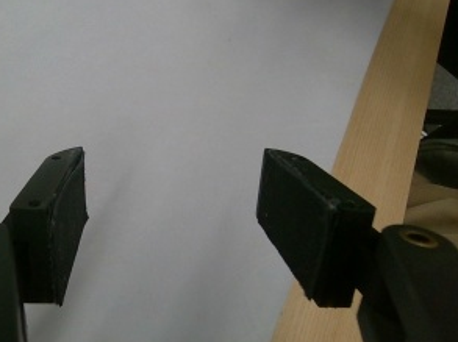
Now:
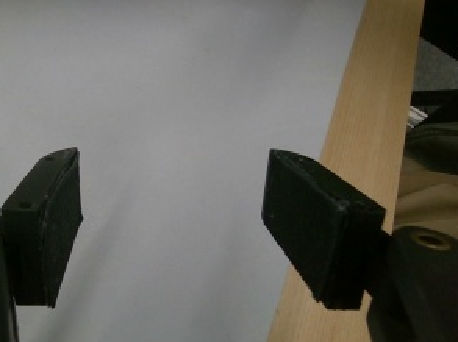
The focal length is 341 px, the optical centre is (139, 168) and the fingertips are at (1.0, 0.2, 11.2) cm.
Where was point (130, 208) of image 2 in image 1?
[132, 203]
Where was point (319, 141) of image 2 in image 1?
[334, 144]
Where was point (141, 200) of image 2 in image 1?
[144, 196]
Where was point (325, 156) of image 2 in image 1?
[339, 161]
